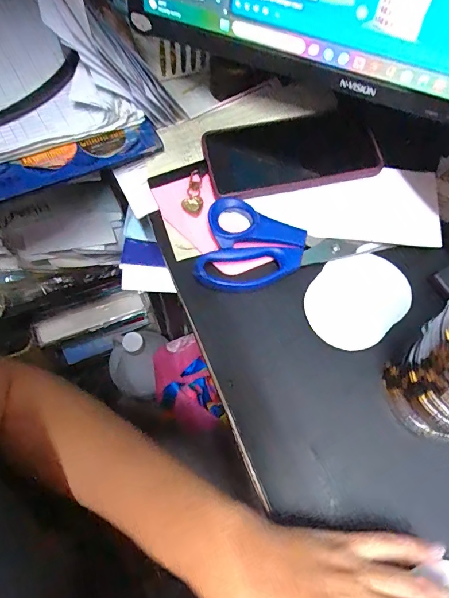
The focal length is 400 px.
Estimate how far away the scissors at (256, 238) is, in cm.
36.3
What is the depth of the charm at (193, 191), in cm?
38.7
